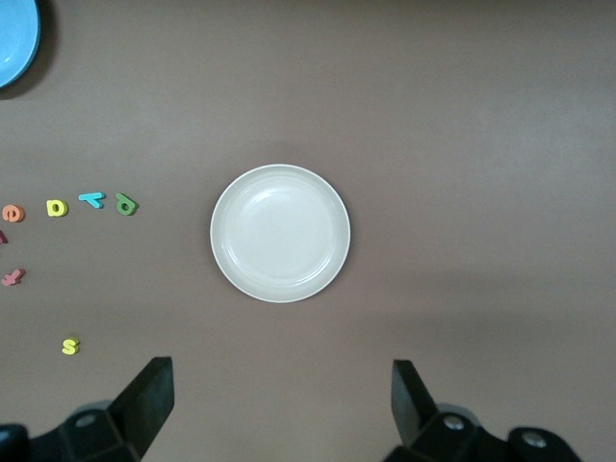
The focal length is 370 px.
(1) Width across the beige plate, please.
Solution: 0.201 meters
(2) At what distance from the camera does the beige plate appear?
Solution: 0.548 meters
